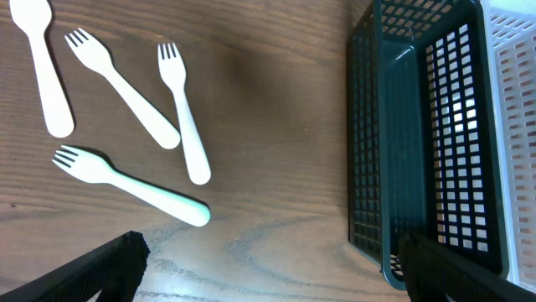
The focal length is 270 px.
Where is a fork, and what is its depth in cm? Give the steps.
Pixel: (90, 50)
Opposite edges: (73, 33), (177, 144)
Span in the image = sqrt((177 - 73)**2 + (144 - 33)**2) = 152 px
True span ~ 15.7 cm
Distance from the camera = focal length * true span / span in the image = 270 * 15.7 / 152 = 27.9 cm
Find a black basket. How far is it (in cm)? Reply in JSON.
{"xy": [425, 180], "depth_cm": 33.0}
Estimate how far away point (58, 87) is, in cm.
26.3
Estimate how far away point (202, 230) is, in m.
0.27
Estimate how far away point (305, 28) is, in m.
0.34
